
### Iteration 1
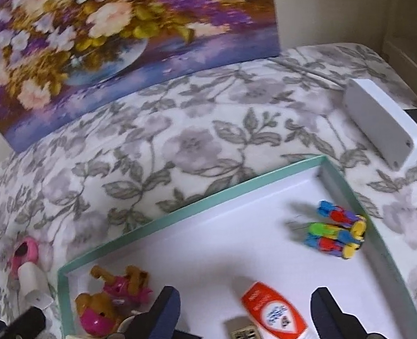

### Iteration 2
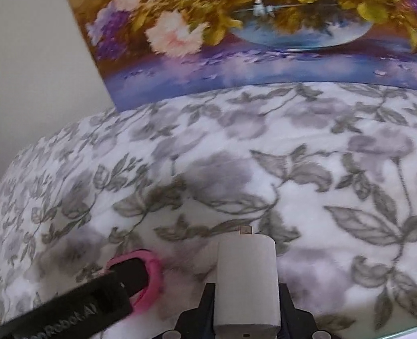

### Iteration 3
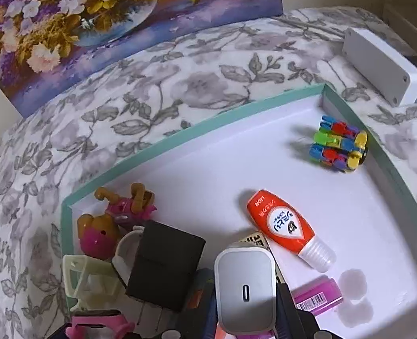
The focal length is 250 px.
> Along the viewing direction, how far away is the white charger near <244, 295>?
95 mm
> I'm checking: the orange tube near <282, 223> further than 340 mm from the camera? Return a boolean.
False
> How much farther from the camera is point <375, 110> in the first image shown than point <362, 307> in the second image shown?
102 mm
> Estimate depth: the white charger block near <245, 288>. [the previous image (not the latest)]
87 mm
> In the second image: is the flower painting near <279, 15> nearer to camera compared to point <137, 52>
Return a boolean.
True
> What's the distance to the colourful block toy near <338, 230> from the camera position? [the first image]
154 mm
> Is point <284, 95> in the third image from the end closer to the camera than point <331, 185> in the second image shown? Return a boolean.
False
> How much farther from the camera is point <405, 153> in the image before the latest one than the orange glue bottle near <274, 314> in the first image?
28 mm
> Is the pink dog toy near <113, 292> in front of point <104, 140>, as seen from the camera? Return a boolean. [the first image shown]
True
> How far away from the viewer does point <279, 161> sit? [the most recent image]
208 mm
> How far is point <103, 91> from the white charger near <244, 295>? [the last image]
377 mm
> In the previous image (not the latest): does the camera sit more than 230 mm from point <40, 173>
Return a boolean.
True
